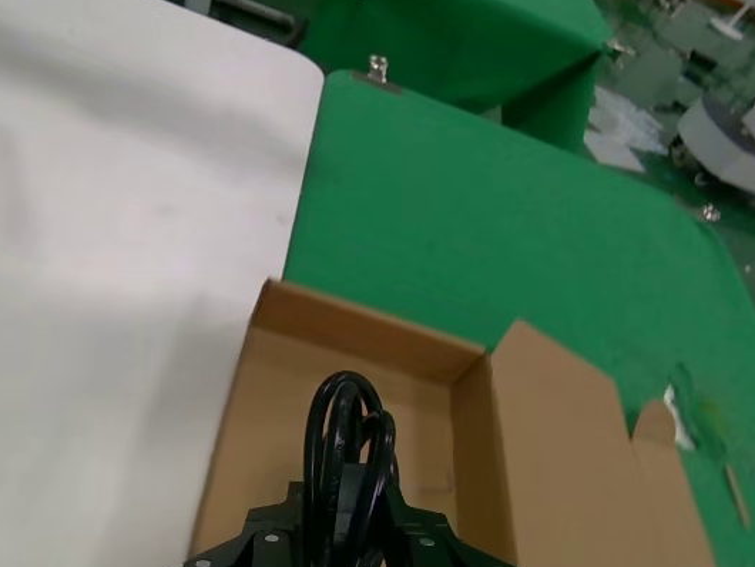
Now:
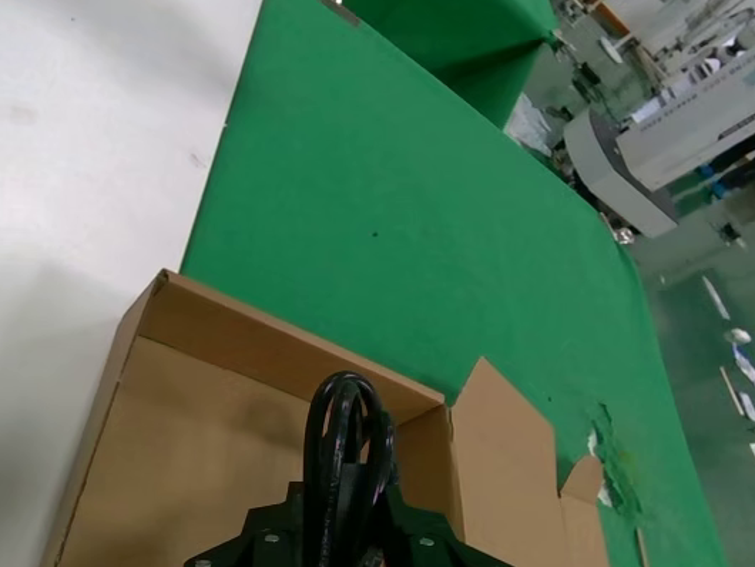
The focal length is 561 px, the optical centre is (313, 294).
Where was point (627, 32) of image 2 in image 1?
[741, 4]
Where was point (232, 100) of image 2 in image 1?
[305, 174]
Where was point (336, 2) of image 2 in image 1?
[382, 81]
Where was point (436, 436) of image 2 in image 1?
[480, 379]
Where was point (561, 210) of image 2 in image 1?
[625, 201]
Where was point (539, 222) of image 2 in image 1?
[598, 216]
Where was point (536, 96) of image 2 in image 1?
[641, 98]
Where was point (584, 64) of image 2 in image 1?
[693, 53]
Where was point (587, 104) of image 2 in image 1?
[703, 92]
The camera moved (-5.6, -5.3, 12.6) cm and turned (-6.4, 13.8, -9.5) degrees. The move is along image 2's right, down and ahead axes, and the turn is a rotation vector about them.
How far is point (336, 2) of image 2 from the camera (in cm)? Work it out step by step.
Same point in image 1: (382, 81)
Lens distortion: small
Corrected for the turn = (382, 81) rotated by (6.4, -13.8, 9.5) degrees = (288, 12)
Parallax in x = 288 - 336 = -48 px
Pixels from centre = 288 - 313 = -25 px
Depth = (focal length * move right - pixels from centre * move ahead) / parallax = (561 * (-5.6) - (-25) * 12.6) / (-48) = (-3141.6 - (-315)) / (-48) = -2826.6 / (-48) = 58.9 cm
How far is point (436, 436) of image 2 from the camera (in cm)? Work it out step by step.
Same point in image 1: (480, 379)
Lens distortion: small
Corrected for the turn = (480, 379) rotated by (6.4, -13.8, 9.5) degrees = (329, 328)
Parallax in y = 328 - 436 = -108 px
Pixels from centre = 328 - 294 = 34 px
Depth = (focal length * move down - pixels from centre * move ahead) / parallax = (561 * (-5.3) - 34 * 12.6) / (-108) = (-2973.3 - 428.4) / (-108) = -3401.7 / (-108) = 31.5 cm
